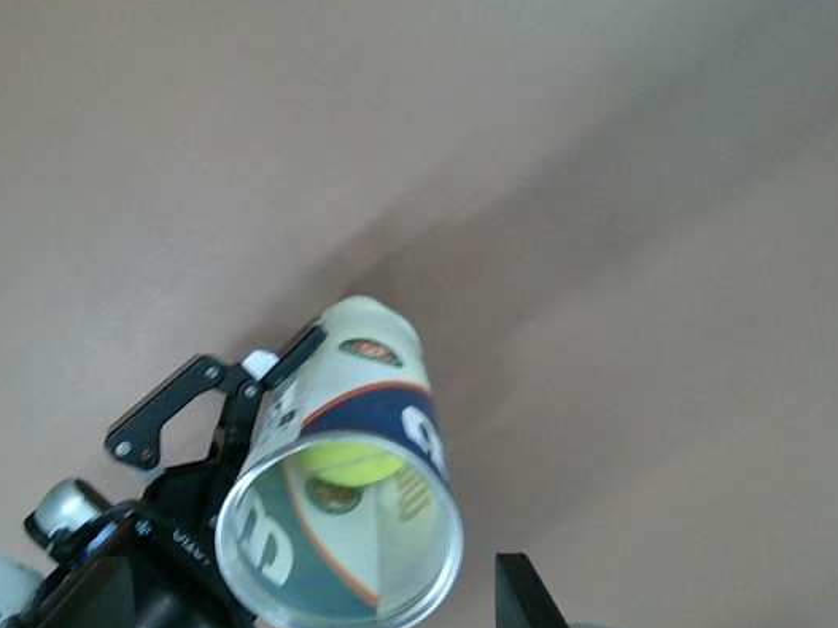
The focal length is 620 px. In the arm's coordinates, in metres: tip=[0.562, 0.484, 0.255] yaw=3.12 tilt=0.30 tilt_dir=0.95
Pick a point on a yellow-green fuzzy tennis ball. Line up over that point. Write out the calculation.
Yellow-green fuzzy tennis ball: pixel (347, 461)
Going straight down, the gripper lands at: (402, 297)
Offset right in the picture ≈ -0.005 m
Offset up in the picture ≈ -0.014 m
Picture right, in the arm's axes = (cos(yaw), sin(yaw)) = (cos(3.12), sin(3.12)) = (-1.000, 0.022)
Picture up, in the arm's axes = (-sin(yaw), cos(yaw)) = (-0.022, -1.000)
Move = offset right × picture right + offset up × picture up = -0.005 × (-1.000, 0.022) + (-0.014) × (-0.022, -1.000) = (0.005, 0.014) m
Target = tip + move = (0.562, 0.484) + (0.005, 0.014) = (0.567, 0.498) m
Length of the move = √(0.005² + 0.014²) = 0.015 m
Lined up to begin with (within 0.02 m)? 0.015 < 0.02, so yes
